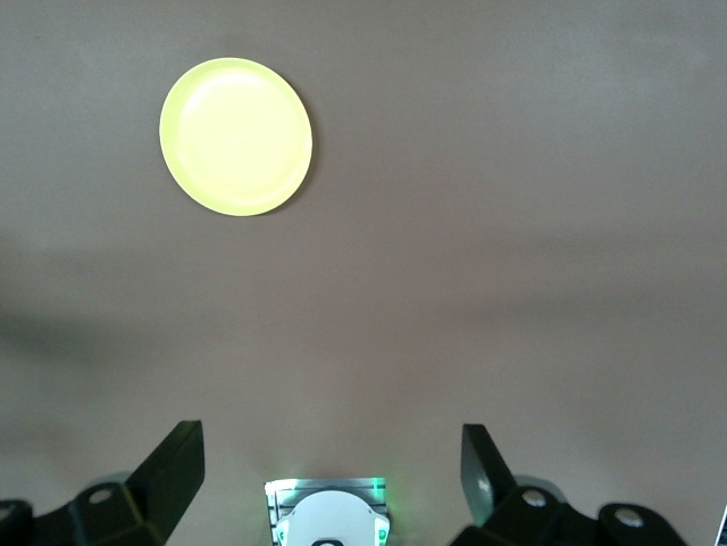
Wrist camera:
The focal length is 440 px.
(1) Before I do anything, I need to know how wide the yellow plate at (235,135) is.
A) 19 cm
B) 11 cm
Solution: A
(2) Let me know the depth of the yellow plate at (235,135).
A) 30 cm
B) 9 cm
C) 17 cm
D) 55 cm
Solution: D
